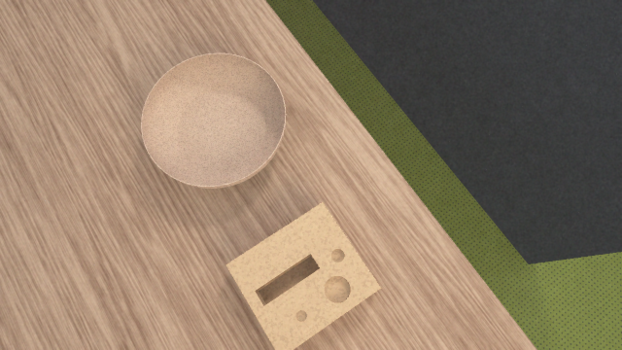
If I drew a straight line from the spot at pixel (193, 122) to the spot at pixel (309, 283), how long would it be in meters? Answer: approx. 0.243 m
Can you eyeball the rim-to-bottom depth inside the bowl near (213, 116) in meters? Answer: approx. 0.040 m
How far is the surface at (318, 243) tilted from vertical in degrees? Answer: approx. 90 deg
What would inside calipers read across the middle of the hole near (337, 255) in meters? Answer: approx. 0.014 m
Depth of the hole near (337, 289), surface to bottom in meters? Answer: approx. 0.006 m
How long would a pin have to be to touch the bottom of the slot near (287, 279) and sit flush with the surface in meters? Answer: approx. 0.027 m
